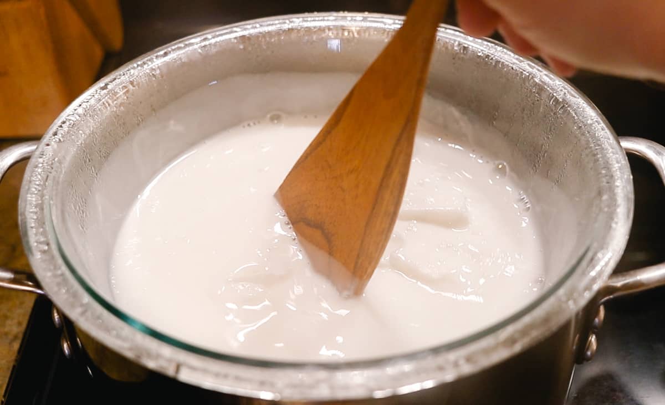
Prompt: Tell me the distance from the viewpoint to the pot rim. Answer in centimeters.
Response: 33.8cm

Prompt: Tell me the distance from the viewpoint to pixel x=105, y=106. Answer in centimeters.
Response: 47.3cm

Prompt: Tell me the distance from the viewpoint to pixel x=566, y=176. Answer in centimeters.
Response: 45.6cm

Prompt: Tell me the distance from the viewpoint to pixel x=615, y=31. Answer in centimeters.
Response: 36.9cm

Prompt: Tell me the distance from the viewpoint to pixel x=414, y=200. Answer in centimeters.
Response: 48.9cm

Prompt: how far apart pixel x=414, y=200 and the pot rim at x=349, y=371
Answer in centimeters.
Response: 16.8cm

